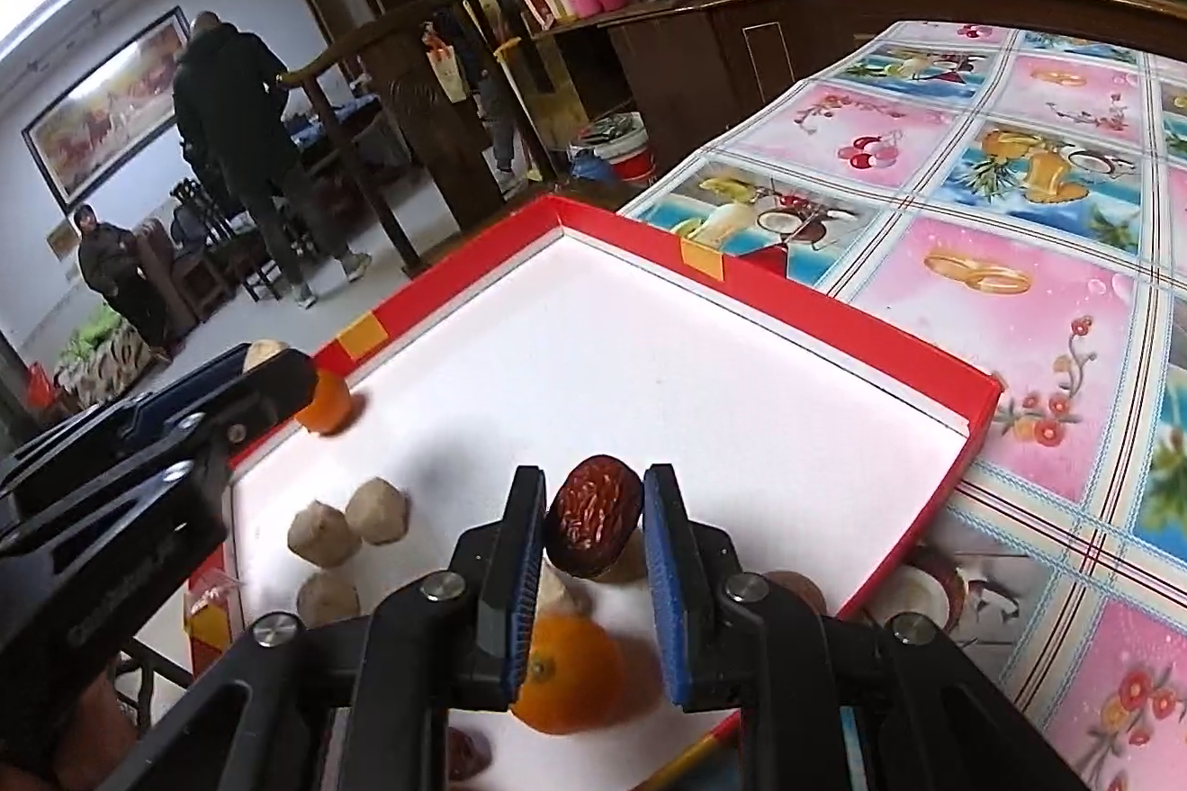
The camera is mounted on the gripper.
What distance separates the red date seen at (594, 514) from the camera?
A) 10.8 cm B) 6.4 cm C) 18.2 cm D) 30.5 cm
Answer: A
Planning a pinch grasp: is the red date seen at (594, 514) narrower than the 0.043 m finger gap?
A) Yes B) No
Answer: A
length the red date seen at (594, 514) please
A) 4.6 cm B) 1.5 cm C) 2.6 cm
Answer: C
